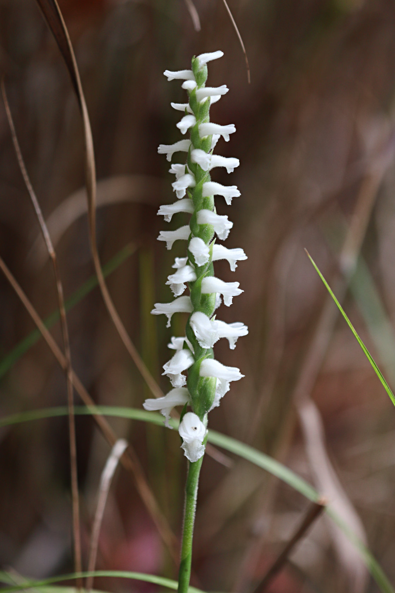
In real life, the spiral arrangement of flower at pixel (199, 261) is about 3.8 inches long.
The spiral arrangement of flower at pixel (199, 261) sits 6.5 inches from the camera.
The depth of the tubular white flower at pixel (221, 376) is 6.6 inches.
